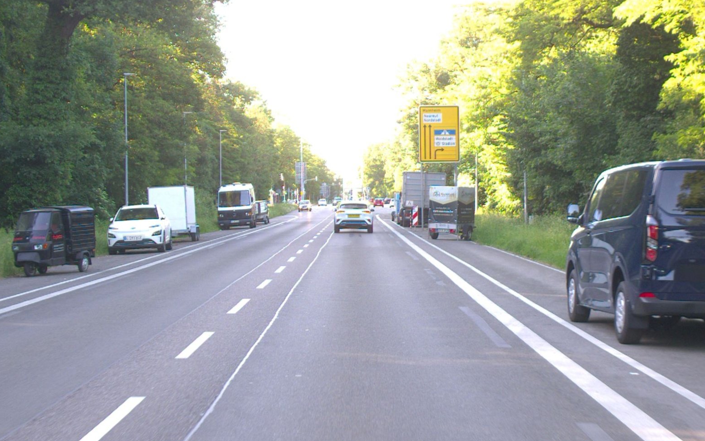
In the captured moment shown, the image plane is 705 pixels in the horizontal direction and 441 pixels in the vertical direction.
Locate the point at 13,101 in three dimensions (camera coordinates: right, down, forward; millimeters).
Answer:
(-14437, -5020, 66380)

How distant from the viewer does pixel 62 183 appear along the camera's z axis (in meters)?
63.9

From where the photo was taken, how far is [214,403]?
11.8 meters

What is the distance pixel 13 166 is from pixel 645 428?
2239 inches

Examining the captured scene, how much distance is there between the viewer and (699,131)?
45318 mm

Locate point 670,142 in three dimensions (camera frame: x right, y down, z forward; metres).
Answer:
(11.09, -2.70, 54.07)

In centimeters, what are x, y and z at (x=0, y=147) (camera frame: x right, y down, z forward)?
(-1488, -306, 6587)

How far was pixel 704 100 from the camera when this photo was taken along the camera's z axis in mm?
45740

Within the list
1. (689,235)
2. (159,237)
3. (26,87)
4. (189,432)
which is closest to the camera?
(189,432)

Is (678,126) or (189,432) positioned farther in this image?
(678,126)

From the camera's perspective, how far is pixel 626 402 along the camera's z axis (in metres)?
12.1

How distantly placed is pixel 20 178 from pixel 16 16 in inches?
283

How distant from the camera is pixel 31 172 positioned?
209 feet

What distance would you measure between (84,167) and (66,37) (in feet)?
17.5

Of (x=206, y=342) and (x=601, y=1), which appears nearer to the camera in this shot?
(x=206, y=342)

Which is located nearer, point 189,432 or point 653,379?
point 189,432

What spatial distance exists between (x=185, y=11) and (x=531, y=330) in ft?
152

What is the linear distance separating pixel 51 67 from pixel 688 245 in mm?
50924

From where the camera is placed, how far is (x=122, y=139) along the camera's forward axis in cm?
7862

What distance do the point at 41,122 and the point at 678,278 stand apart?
50.4 m

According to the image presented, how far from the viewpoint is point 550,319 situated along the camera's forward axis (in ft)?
66.9

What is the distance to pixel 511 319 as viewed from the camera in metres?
20.6

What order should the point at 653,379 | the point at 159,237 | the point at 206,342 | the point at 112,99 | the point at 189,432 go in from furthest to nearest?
the point at 112,99 → the point at 159,237 → the point at 206,342 → the point at 653,379 → the point at 189,432
